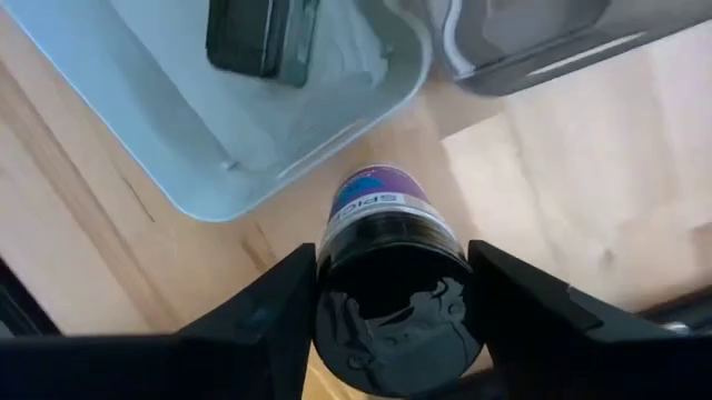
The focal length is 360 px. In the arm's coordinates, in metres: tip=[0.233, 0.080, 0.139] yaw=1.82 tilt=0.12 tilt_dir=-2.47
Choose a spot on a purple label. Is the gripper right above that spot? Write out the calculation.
Purple label: pixel (379, 178)
Spot straight below the gripper: (388, 261)
Offset right in the picture ~ -0.003 m
Offset up in the picture ~ 0.019 m
Picture right, in the arm's axes = (cos(yaw), sin(yaw)) = (cos(1.82), sin(1.82)) = (-0.247, 0.969)
Picture up, in the arm's axes = (-sin(yaw), cos(yaw)) = (-0.969, -0.247)
Move = offset right * picture right + offset up * picture up = -0.003 * (-0.247, 0.969) + 0.019 * (-0.969, -0.247) = (-0.018, -0.008) m
Goal = tip + move = (0.233, 0.080) + (-0.018, -0.008) = (0.215, 0.072) m
Distance to move = sqrt((-0.018)**2 + (-0.008)**2) = 0.01970 m
Lined up (within 0.02 m)? 0.01970 < 0.02, so yes
